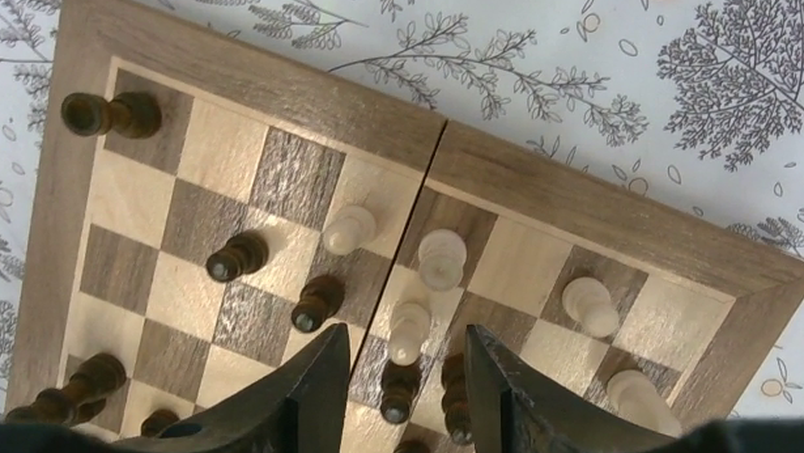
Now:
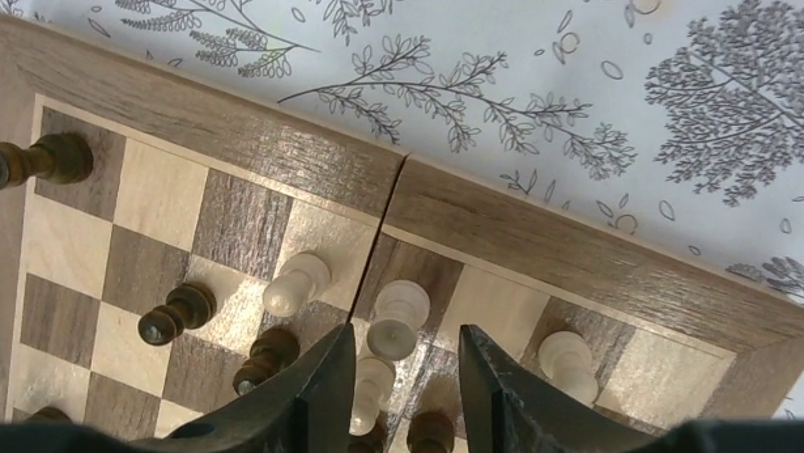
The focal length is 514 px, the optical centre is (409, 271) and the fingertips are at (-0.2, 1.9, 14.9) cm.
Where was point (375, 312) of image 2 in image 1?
[417, 257]
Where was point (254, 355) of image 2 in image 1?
[306, 296]
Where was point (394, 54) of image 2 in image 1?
[435, 30]
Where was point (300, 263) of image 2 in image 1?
[350, 212]
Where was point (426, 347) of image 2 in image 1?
[461, 294]
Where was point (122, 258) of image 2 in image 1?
[182, 209]
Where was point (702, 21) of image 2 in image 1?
[708, 5]
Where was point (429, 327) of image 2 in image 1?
[465, 273]
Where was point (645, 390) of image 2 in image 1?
[655, 332]
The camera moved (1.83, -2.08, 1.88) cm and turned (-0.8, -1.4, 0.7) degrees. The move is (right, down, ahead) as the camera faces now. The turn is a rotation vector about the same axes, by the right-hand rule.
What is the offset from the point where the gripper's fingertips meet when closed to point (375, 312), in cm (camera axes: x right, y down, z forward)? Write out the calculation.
In image 1: (417, 257)
Lens distortion: small
With the camera's turn undone = (417, 257) rotated by (0.8, 1.4, -0.7) degrees = (429, 250)
Disparity in y = 250 − 312 = -62 px
Pixels from centre = 250 − 271 = -21 px
Depth = (focal length × move down − pixels from centre × move ahead) / disparity = (514 × (-2.08) − (-21) × 1.88) / (-62) = (-1069.12 − (-39.48)) / (-62) = -1029.64 / (-62) = 16.6 cm
Right of the camera = (x − centre x) × depth / focal length = (375 − 409) × 16.6 / 514 = -1.1 cm
Down from the camera = (y − centre y) × depth / focal length = (312 − 271) × 16.6 / 514 = 1.3 cm
Offset = (right, down, depth) − fingertips = (-1.1, 1.3, 16.6) − (-0.2, 1.9, 14.9) = (-0.9, -0.6, 1.7) cm
Is that point where the fingertips would close? no
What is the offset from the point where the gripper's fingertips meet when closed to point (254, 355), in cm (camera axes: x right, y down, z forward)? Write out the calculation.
In image 1: (306, 296)
Lens distortion: small
With the camera's turn undone = (306, 296) rotated by (0.8, 1.4, -0.7) degrees = (319, 290)
Disparity in x = 319 − 254 = 65 px
Pixels from centre = 319 − 409 = -90 px
Depth = (focal length × move right − pixels from centre × move ahead) / disparity = (514 × 1.83 − (-90) × 1.88) / 65 = (940.62 − (-169.2)) / 65 = 1109.82 / 65 = 17.1 cm
Right of the camera = (x − centre x) × depth / focal length = (254 − 409) × 17.1 / 514 = -5.2 cm
Down from the camera = (y − centre y) × depth / focal length = (355 − 271) × 17.1 / 514 = 2.8 cm
Offset = (right, down, depth) − fingertips = (-5.2, 2.8, 17.1) − (-0.2, 1.9, 14.9) = (-5.0, 0.9, 2.2) cm
Is that point where the fingertips would close? no
